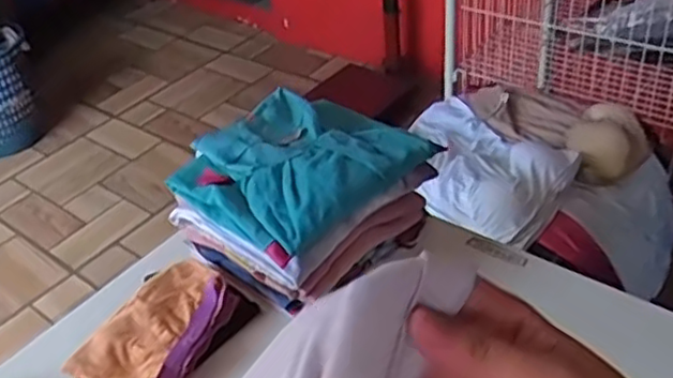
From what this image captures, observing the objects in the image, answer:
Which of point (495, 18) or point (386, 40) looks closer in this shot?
point (495, 18)

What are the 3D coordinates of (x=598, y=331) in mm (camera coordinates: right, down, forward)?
(297, 162, 836)

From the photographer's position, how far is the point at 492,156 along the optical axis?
1440 mm

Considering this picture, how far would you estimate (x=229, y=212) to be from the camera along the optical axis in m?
0.776

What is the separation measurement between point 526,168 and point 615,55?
550 mm

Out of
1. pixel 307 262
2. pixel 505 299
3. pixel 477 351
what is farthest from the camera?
pixel 307 262

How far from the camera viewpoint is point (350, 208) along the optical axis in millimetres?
750

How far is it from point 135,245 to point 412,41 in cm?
120.6

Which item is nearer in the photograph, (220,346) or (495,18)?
(220,346)

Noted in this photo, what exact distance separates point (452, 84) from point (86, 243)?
3.929 feet

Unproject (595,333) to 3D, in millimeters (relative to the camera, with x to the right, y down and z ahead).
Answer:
(294, 164, 838)

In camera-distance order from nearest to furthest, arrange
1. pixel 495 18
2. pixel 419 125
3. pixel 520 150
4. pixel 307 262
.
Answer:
pixel 307 262 < pixel 520 150 < pixel 419 125 < pixel 495 18

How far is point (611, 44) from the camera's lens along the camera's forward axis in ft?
5.368

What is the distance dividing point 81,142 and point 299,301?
208.9 cm

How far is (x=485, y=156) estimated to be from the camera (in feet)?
4.743

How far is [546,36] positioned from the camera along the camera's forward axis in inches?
67.69

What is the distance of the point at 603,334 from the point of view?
0.832 metres

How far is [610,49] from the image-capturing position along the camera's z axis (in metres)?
1.658

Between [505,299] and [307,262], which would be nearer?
[505,299]

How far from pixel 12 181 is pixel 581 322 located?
2.162 m

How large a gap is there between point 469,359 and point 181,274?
0.630 m

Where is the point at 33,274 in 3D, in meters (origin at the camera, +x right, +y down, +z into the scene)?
(-0.889, 0.252, 2.060)

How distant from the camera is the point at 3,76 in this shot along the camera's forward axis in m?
2.399
